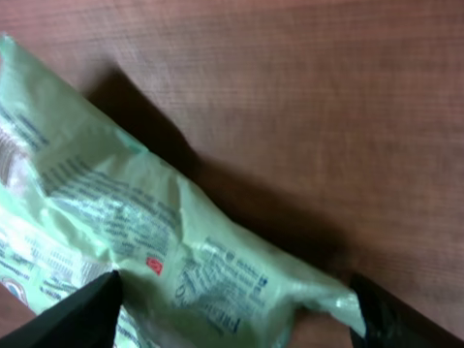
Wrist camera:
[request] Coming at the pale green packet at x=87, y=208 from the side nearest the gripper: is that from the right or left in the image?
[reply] right
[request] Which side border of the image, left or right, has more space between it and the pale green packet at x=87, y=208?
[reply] right
